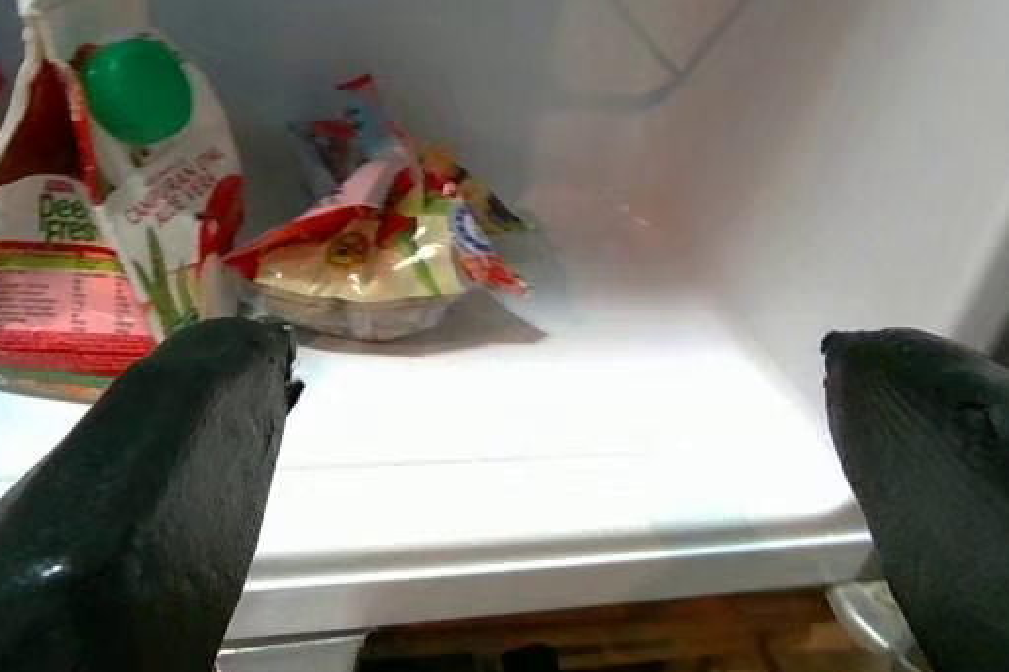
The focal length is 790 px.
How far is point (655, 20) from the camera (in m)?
0.35
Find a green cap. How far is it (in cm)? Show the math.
Pixel: (138, 93)
Opposite edges: (125, 39), (151, 143)
Size in the image = sqrt((151 - 125)**2 + (143 - 39)**2) = 107 px
Real size ~ 2.9 cm
Depth = focal length * real size / size in the image = 790 * 2.9 / 107 = 21.4 cm
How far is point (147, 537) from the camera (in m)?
0.06
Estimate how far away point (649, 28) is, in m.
0.35
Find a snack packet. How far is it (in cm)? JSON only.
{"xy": [377, 249], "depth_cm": 26.3}
